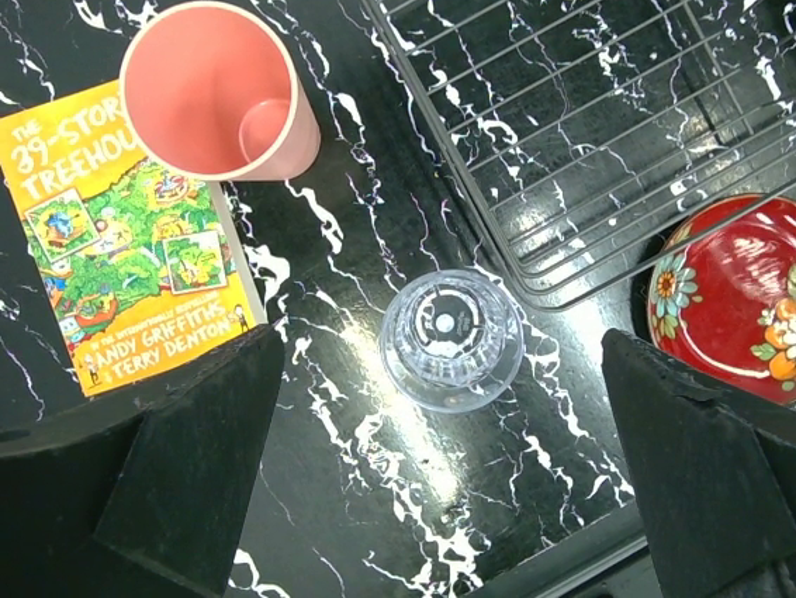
Q: Is the tumbler or the pink cup the nearer one?
A: The pink cup
Q: Judging by the image, how wide do you think the tumbler is?
A: About 10.3 cm
Q: Need depth of the book from the camera.
A: About 37.3 cm
